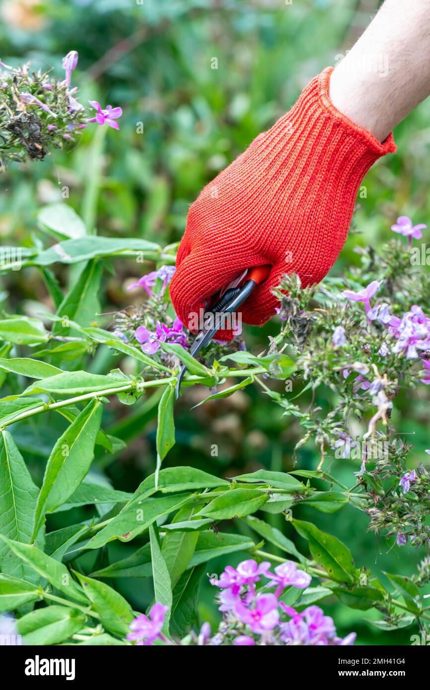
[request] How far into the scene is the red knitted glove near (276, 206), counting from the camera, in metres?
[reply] It's 0.622 metres away.
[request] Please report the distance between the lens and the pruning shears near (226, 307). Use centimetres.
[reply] Somewhere near 61.9 centimetres.
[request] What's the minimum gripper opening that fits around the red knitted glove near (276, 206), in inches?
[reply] I'd estimate 3.6 inches.
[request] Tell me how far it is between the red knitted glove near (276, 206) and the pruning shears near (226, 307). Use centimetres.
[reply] Estimated: 7.2 centimetres.
